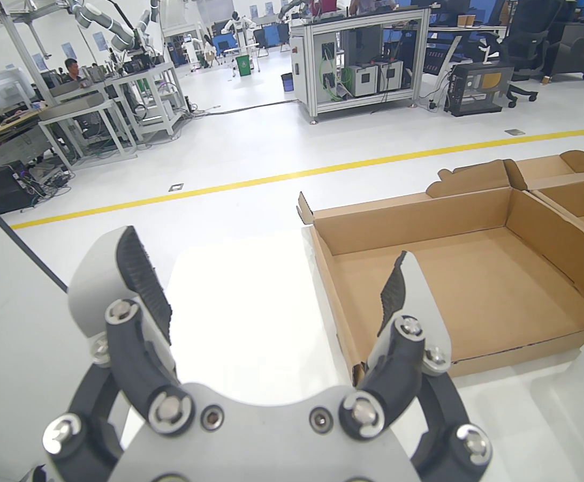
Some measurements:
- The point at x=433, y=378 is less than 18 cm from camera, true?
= Yep
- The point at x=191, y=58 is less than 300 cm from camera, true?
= Nope
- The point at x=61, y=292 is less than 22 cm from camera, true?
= Nope
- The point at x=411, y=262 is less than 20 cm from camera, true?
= Yep
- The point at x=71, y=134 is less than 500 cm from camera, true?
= Yep
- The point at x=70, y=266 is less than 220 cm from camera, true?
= Yep
